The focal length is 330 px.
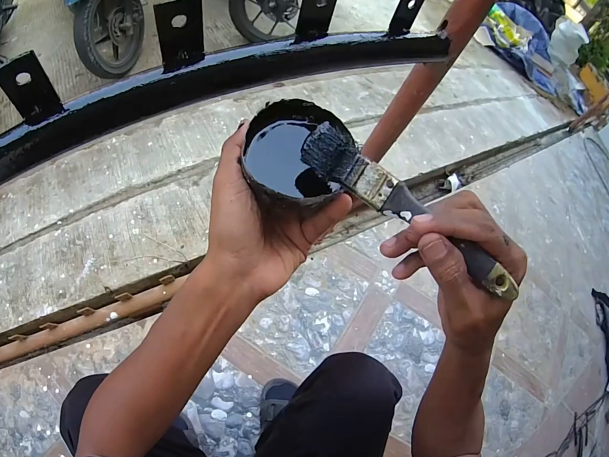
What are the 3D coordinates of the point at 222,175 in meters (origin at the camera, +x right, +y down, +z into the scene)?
(-0.057, -0.038, 0.224)

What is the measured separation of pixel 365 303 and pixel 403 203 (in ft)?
2.293

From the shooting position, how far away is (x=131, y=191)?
925 mm

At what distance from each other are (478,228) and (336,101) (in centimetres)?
121.5

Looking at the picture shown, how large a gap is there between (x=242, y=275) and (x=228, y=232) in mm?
32

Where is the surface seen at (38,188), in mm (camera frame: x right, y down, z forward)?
(-920, -165, 857)

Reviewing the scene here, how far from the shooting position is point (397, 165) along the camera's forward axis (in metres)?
1.167

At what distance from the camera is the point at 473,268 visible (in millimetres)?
186

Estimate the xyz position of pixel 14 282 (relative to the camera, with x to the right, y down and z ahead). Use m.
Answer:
(-0.882, 0.156, 0.693)

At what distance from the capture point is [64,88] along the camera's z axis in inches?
42.15

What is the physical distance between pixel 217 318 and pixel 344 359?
0.690 ft

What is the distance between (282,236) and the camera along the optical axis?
0.260 metres

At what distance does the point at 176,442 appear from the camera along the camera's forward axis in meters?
0.352

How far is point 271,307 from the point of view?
0.813 metres

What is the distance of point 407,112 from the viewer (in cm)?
45.1

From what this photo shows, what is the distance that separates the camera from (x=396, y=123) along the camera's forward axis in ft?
1.569
